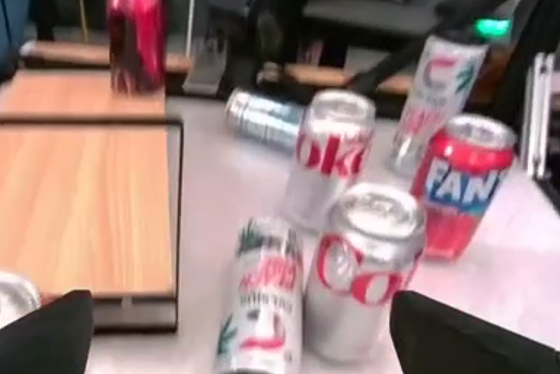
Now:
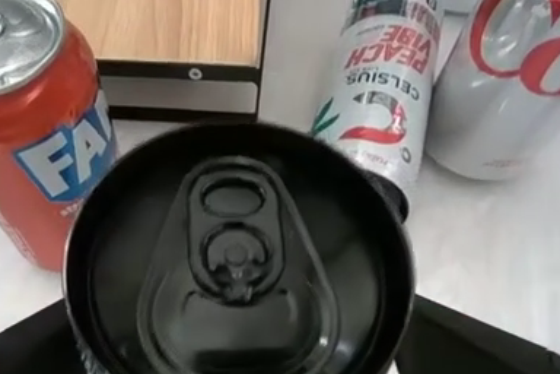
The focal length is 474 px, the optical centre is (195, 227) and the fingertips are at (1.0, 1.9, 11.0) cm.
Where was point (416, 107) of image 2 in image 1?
[291, 317]
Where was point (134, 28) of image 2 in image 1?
[76, 268]
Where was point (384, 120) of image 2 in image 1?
[268, 332]
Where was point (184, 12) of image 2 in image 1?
[114, 251]
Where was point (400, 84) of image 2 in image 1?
[277, 301]
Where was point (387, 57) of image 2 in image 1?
[266, 281]
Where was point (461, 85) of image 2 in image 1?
[320, 297]
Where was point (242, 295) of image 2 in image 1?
out of view
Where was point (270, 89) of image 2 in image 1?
[185, 303]
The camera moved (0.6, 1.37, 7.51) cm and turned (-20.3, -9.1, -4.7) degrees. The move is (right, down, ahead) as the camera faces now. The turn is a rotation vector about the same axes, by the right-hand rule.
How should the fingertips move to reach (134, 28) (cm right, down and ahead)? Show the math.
Same point in image 1: (76, 268)
Lens distortion: small
Without the rotation = (76, 268) rotated by (20.3, 9.1, 4.7) degrees = (156, 91)
Parallax in y = 91 − 28 = 63 px
Pixels from centre = 91 − 227 = -136 px
Depth = (focal length × move down − pixels from centre × move ahead) / parallax = (474 × 1.37 − (-136) × 7.51) / 63 = (649.38 − (-1021.36)) / 63 = 1670.74 / 63 = 26.5 cm
Right of the camera = (x − centre x) × depth / focal length = (134 − 195) × 26.5 / 474 = -3.4 cm
Down from the camera = (y − centre y) × depth / focal length = (28 − 227) × 26.5 / 474 = -11.1 cm
From the fingertips = (right, down, depth) − fingertips = (-3.4, -11.1, 26.5) − (1.0, 1.9, 11.0) = (-4.4, -13.0, 15.5) cm
Between the fingers? no
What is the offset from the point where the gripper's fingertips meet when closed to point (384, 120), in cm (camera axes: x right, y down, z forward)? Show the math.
Same point in image 1: (268, 332)
Lens distortion: small
Without the rotation = (268, 332) rotated by (20.3, 9.1, 4.7) degrees = (344, 171)
Parallax in y = 171 − 120 = 51 px
Pixels from centre = 171 − 227 = -56 px
Depth = (focal length × move down − pixels from centre × move ahead) / parallax = (474 × 1.37 − (-56) × 7.51) / 51 = (649.38 − (-420.56)) / 51 = 1069.94 / 51 = 21.0 cm
Right of the camera = (x − centre x) × depth / focal length = (384 − 195) × 21.0 / 474 = 8.4 cm
Down from the camera = (y − centre y) × depth / focal length = (120 − 227) × 21.0 / 474 = -4.7 cm
From the fingertips = (right, down, depth) − fingertips = (8.4, -4.7, 21.0) − (1.0, 1.9, 11.0) = (7.4, -6.6, 10.0) cm
Between the fingers? no
